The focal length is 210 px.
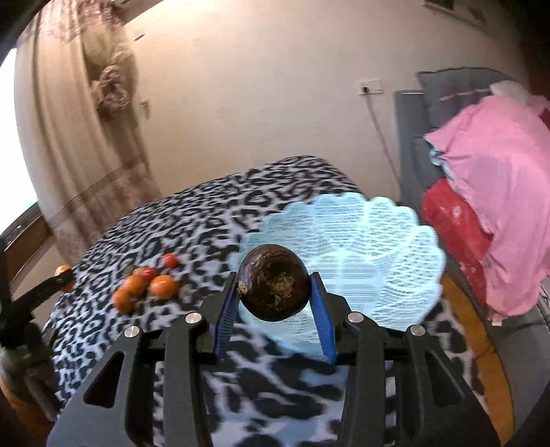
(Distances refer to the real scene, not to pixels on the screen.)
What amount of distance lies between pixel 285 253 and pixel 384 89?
139.8cm

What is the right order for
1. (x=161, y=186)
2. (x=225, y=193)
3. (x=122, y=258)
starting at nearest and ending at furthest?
1. (x=122, y=258)
2. (x=225, y=193)
3. (x=161, y=186)

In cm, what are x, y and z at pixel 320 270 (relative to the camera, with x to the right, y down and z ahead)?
(5.9, 5.5, 25.1)

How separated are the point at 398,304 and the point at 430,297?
0.043 meters

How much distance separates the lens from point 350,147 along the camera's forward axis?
1190mm

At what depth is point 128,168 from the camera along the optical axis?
114.7 centimetres

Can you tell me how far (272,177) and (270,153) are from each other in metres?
0.774

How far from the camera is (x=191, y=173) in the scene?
1302 mm

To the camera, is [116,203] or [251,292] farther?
[116,203]

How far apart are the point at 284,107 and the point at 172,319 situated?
1.184 metres

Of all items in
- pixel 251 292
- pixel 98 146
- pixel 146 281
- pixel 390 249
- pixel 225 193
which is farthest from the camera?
pixel 98 146

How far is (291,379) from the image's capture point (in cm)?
15.2

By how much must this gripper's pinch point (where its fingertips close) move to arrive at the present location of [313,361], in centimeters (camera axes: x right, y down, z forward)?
(3.7, 8.9, 3.4)

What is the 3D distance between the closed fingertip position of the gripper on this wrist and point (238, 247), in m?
0.211

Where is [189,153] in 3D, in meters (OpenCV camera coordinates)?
(-0.532, -0.464, 1.231)

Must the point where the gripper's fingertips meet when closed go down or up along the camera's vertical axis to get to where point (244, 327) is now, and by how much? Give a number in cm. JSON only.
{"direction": "down", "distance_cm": 7.6}

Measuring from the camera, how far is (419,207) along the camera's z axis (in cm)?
111.2

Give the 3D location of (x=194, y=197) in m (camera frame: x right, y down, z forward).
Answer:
(-0.219, -0.078, 0.563)

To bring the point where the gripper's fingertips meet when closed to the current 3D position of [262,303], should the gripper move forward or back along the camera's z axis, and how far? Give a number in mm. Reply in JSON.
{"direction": "back", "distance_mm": 29}

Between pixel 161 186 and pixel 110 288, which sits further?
pixel 161 186

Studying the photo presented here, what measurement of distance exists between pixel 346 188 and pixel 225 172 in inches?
40.98

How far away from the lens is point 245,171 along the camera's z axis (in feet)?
1.994

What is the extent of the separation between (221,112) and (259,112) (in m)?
0.226

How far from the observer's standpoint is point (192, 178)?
1322 mm

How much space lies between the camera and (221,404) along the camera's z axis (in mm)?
135

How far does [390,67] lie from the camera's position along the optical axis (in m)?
0.887

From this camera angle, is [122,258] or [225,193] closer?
[122,258]
